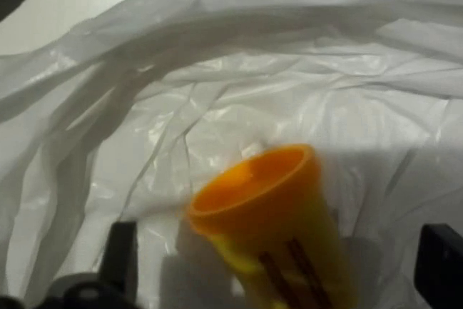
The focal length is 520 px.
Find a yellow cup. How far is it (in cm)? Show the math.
Location: (285, 250)
Opposite edges: (227, 269), (335, 222)
Size in the image = √((335 − 227)² + (269 − 222)²) = 118 px
Actual size ≈ 4.0 cm
Distance from the camera = focal length × actual size ÷ size in the image = 520 × 4.0 ÷ 118 = 17.6 cm
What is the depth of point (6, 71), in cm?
17.4
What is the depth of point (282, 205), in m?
0.17
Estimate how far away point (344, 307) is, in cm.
18.4
